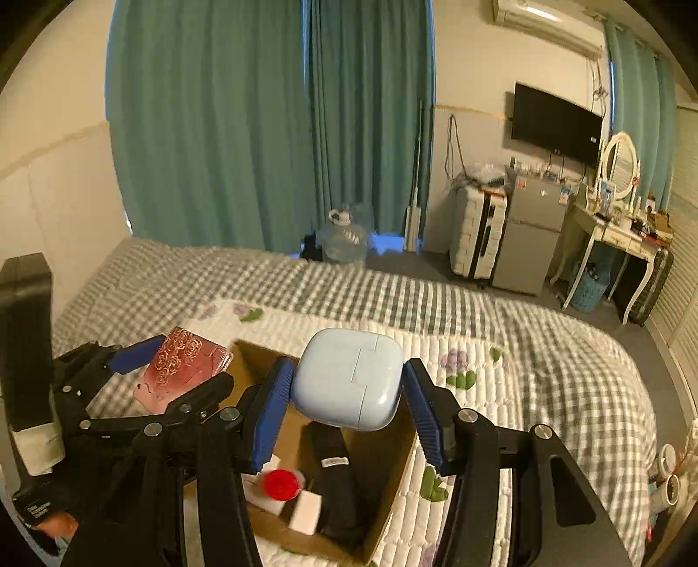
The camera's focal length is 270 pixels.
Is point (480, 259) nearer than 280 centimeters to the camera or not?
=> yep
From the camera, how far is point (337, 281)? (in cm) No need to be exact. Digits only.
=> 53
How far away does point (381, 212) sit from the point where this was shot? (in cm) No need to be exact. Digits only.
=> 208
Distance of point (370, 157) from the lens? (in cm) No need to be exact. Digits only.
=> 189
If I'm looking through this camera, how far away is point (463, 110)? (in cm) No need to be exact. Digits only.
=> 142
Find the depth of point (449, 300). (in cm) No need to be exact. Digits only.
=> 48
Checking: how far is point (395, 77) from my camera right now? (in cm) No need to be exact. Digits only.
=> 148
